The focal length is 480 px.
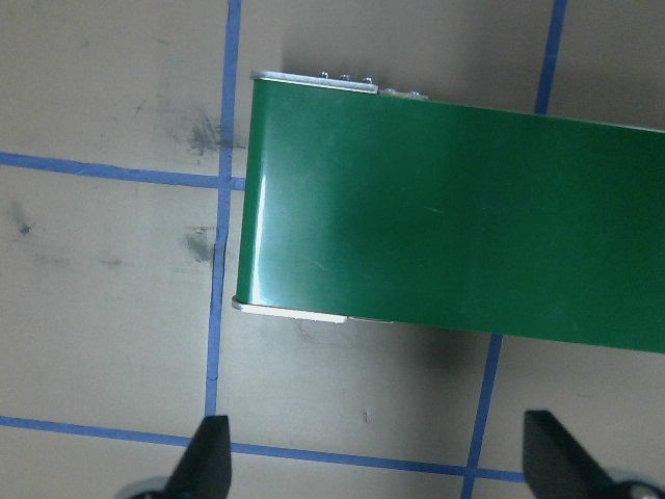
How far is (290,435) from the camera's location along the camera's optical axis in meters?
0.433

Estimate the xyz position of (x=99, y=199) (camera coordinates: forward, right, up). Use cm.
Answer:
(39.2, -19.6, 3.9)

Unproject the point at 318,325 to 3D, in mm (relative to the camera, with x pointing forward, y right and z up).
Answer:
(411, -17, -68)

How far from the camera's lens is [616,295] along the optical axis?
1.084 feet

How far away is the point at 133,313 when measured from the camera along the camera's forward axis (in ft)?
1.351

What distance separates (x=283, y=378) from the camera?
1.384 feet

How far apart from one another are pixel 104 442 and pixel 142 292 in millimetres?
150

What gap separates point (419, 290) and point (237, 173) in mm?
173

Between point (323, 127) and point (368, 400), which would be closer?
point (323, 127)

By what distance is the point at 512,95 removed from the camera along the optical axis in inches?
14.64

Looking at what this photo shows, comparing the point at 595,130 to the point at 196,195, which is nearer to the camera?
the point at 595,130

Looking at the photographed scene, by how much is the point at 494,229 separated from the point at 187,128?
0.245m

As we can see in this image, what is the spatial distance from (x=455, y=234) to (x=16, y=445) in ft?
1.433

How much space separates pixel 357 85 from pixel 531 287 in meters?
0.179

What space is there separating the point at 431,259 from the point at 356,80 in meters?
0.152

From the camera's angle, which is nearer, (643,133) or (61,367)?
(643,133)

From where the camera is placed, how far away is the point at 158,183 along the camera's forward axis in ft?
1.277

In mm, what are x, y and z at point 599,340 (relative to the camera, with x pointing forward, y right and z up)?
(335, 182, -66)

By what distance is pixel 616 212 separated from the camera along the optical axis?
1.052 feet

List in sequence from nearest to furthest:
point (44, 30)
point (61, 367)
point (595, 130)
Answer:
point (595, 130) → point (44, 30) → point (61, 367)

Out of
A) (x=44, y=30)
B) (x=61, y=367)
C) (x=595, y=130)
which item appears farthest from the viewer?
(x=61, y=367)

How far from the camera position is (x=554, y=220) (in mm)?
322

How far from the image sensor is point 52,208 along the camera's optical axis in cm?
39.4
